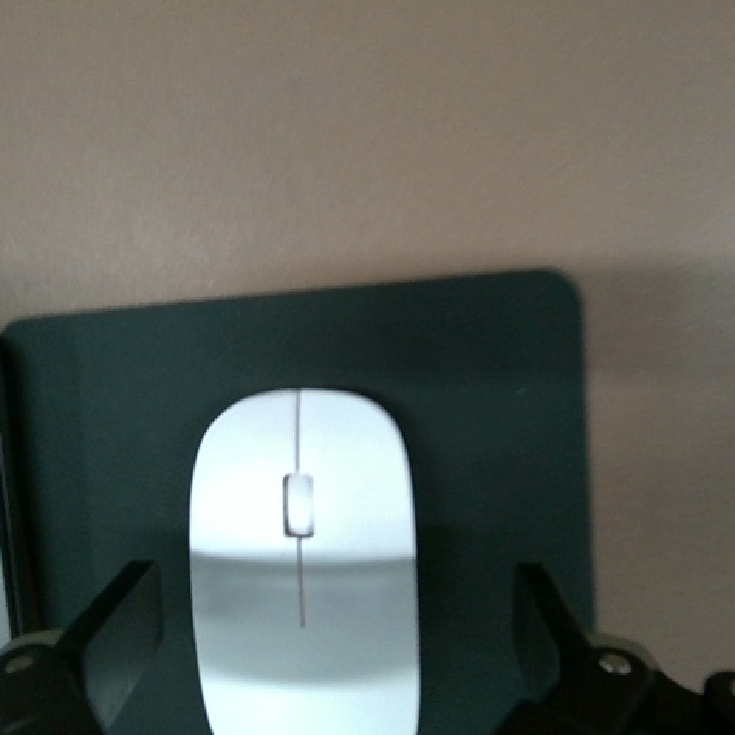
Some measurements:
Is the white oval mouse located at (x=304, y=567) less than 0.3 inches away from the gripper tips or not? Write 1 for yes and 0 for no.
0
